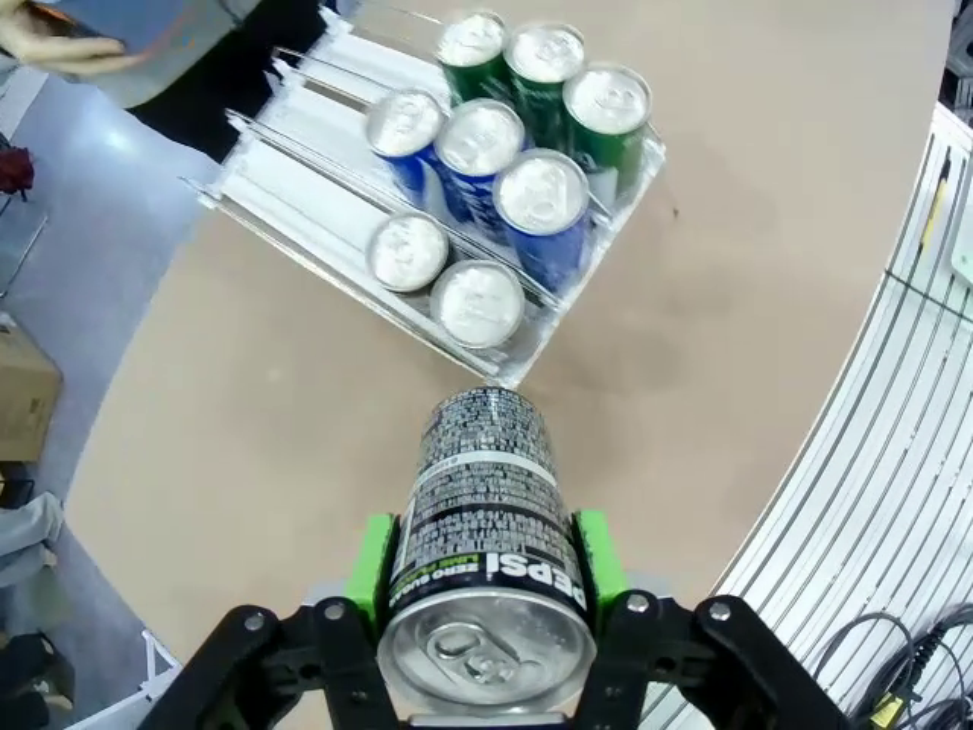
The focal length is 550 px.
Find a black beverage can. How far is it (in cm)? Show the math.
Pixel: (484, 510)
Endpoints: (396, 551), (576, 551)
Apparent size = 576 − 396 = 180 px
Actual size ≈ 4.3 cm
Distance = focal length × actual size ÷ apparent size = 550 × 4.3 ÷ 180 = 13.1 cm
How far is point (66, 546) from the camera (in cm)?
148.9
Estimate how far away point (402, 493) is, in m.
0.437
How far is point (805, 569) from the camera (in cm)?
49.0
